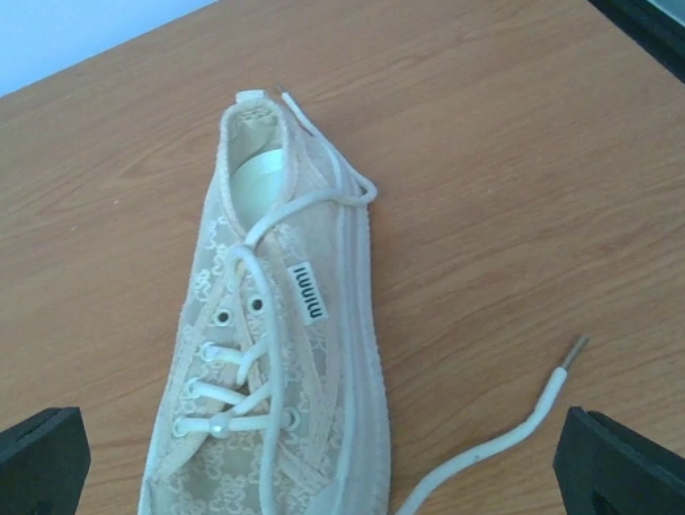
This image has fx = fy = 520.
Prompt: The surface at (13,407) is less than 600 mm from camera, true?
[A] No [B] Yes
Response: [B] Yes

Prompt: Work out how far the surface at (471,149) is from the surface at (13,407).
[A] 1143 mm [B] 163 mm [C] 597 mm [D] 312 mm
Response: [D] 312 mm

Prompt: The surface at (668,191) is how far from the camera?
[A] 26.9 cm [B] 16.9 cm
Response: [A] 26.9 cm

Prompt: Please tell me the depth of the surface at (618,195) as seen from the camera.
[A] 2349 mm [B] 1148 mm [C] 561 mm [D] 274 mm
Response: [D] 274 mm

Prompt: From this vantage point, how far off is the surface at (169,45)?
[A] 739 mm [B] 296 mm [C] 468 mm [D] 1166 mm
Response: [C] 468 mm

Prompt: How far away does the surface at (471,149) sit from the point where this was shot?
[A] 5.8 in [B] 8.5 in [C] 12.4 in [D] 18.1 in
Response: [C] 12.4 in

